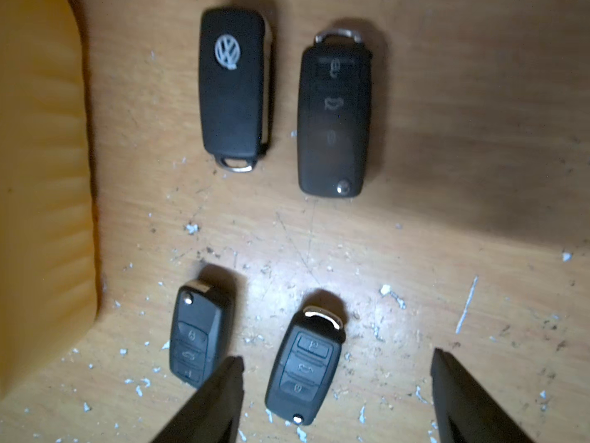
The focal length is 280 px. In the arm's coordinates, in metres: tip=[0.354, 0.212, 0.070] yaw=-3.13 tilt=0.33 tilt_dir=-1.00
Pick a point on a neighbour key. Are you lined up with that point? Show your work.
Neighbour key: pixel (196, 339)
Going straight down, the gripper lands at: (352, 287)
Gap right in the picture ≈ -0.087 m
Gap up in the picture ≈ -0.030 m
Picture right, in the arm's axes = (cos(yaw), sin(yaw)) = (cos(-3.13), sin(-3.13)) = (-1.000, -0.012)
Picture up, in the arm's axes = (-sin(yaw), cos(yaw)) = (0.012, -1.000)
Move = gap right × picture right + gap up × picture up = -0.087 × (-1.000, -0.012) + (-0.030) × (0.012, -1.000) = (0.087, 0.031) m
Target = tip + move = (0.354, 0.212) + (0.087, 0.031) = (0.441, 0.243) m
Length of the move = √(0.087² + 0.031²) = 0.092 m
Lined up (within 0.02 m)? 0.092 ≥ 0.02, so no
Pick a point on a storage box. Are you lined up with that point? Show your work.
Storage box: pixel (13, 180)
Going straight down, the gripper lands at: (352, 287)
Gap right in the picture ≈ -0.152 m
Gap up in the picture ≈ 0.056 m
Picture right, in the arm's axes = (cos(yaw), sin(yaw)) = (cos(-3.13), sin(-3.13)) = (-1.000, -0.012)
Picture up, in the arm's axes = (-sin(yaw), cos(yaw)) = (0.012, -1.000)
Move = gap right × picture right + gap up × picture up = -0.152 × (-1.000, -0.012) + 0.056 × (0.012, -1.000) = (0.153, -0.054) m
Target = tip + move = (0.354, 0.212) + (0.153, -0.054) = (0.507, 0.158) m
Length of the move = √(0.153² + (-0.054)²) = 0.162 m
Lined up (within 0.02 m)? 0.162 ≥ 0.02, so no
